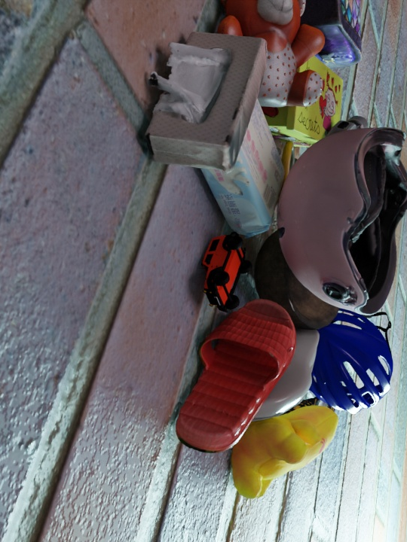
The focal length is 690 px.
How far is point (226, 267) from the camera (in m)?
0.807
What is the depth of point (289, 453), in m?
0.926
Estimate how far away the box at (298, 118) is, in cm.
106.4
